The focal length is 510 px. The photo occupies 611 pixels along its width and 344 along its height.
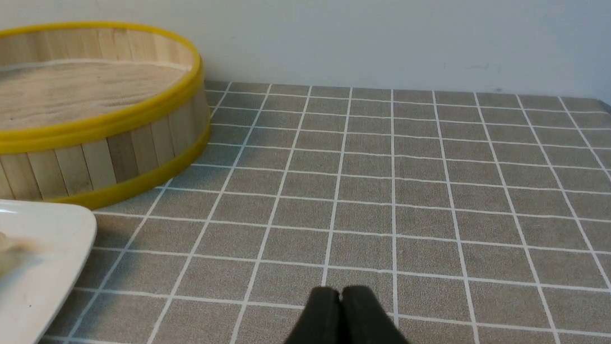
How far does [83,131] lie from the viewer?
375 millimetres

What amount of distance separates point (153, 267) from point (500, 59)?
42.3cm

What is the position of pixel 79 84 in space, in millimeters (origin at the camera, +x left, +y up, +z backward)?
(229, 88, -532)

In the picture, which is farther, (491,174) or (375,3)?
(375,3)

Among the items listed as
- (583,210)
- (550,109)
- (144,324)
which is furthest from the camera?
(550,109)

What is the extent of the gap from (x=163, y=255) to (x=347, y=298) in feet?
0.92

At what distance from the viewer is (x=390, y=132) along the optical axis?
50.9 centimetres

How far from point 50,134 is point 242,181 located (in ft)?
0.49

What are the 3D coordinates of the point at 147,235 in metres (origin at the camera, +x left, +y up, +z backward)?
(0.118, -0.048, -0.382)

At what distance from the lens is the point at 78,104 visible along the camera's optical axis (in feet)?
1.63

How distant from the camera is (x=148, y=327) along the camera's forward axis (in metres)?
0.31

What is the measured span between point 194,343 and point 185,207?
13.5 centimetres

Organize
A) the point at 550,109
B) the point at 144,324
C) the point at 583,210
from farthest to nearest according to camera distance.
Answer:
the point at 550,109, the point at 583,210, the point at 144,324

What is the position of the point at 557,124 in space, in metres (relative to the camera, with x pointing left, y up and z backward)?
(-0.257, 0.049, -0.515)

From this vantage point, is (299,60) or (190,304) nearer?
(190,304)

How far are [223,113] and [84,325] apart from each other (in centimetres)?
28.7

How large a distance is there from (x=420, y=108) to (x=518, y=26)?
0.13 metres

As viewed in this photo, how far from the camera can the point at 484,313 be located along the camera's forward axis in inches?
12.24

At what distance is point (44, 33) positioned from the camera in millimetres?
557

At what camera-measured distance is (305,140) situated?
1.635 ft

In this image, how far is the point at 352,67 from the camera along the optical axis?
0.59 metres

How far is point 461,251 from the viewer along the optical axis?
0.36 m
